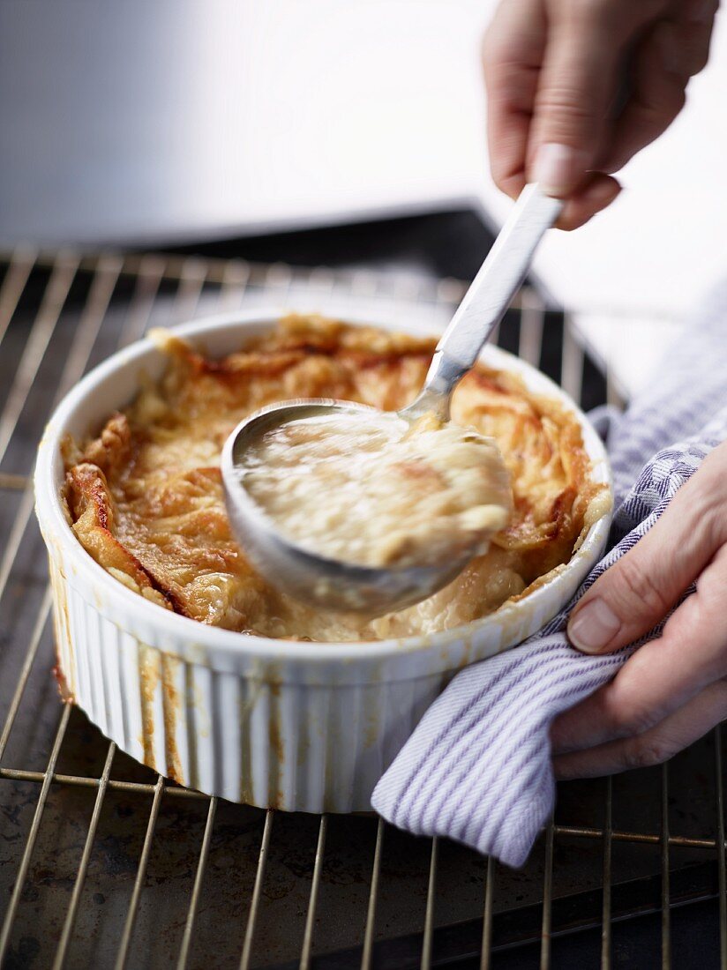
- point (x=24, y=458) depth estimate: 62 cm
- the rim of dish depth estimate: 44 cm
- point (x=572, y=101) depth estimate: 47 cm
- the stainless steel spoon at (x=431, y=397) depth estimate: 49 cm
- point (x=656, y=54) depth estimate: 51 cm
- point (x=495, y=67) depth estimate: 50 cm
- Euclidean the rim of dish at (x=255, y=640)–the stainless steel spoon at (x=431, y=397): 10 cm
